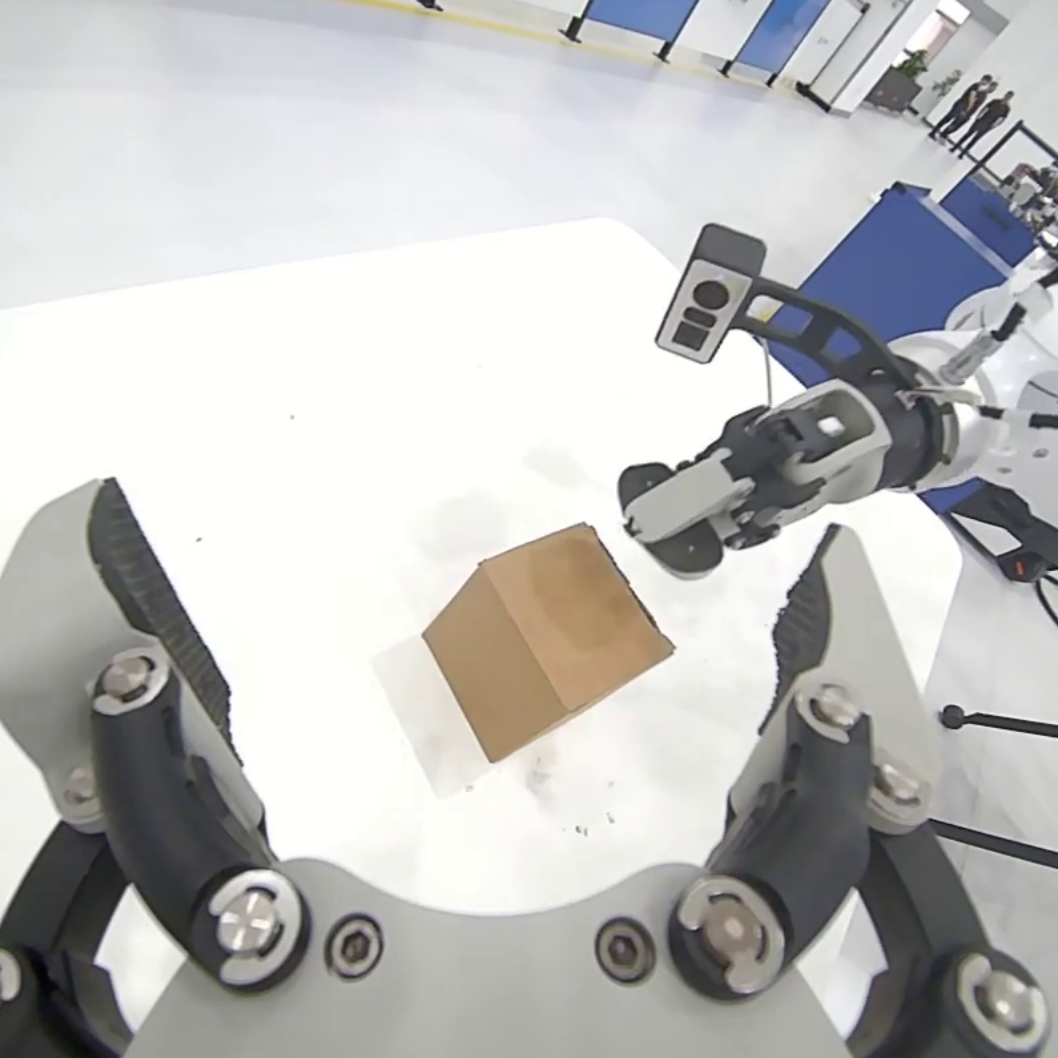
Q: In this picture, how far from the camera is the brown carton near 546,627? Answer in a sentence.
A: The camera is 302 mm from the brown carton near 546,627.
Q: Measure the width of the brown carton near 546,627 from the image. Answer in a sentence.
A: My estimate is 108 mm.
